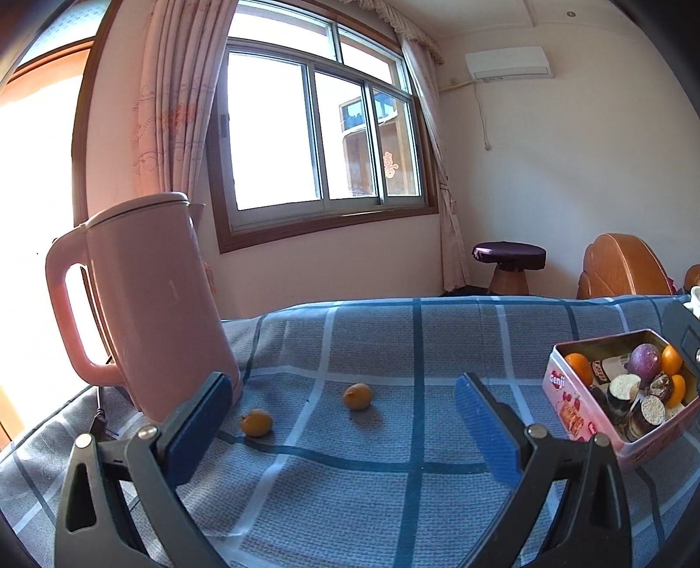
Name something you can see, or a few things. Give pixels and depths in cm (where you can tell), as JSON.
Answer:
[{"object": "pink tin", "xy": [569, 400]}, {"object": "pink kettle", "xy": [153, 305], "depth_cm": 19.4}]

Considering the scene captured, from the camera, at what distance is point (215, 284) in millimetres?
949

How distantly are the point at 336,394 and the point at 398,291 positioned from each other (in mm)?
1645

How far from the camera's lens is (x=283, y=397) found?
10.15 inches

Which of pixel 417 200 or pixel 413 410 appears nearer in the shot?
pixel 413 410

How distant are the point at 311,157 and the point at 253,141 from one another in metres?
0.346

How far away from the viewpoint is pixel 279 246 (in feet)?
3.724

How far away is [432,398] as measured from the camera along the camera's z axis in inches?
9.30

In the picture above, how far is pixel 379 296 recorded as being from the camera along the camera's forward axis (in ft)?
5.580

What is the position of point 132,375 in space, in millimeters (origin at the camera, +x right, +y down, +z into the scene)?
(-207, 75, 197)

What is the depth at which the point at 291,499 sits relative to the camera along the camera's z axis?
149mm

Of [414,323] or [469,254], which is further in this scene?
[469,254]

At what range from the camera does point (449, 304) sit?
306 mm

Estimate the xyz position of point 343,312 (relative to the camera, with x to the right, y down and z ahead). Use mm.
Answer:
(1, 17, 330)

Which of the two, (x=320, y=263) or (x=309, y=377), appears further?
(x=320, y=263)

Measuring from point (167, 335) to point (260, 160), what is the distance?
1.128 metres

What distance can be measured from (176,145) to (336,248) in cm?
93.4

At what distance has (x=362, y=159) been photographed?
1.571 m
